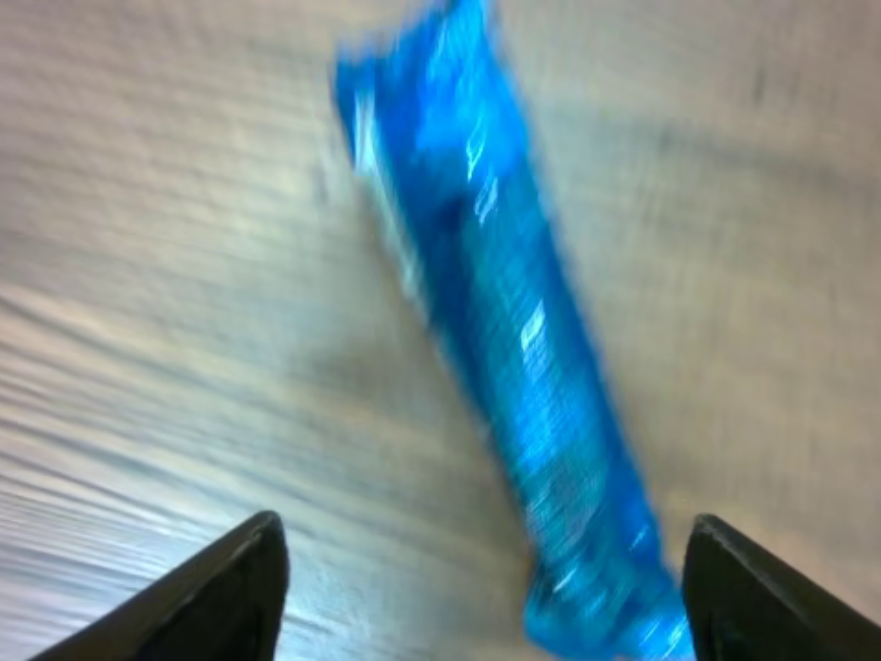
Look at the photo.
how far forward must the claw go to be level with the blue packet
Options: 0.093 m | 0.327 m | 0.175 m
0.093 m
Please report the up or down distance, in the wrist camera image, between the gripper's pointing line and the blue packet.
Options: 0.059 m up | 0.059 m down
0.059 m up
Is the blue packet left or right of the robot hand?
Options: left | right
left
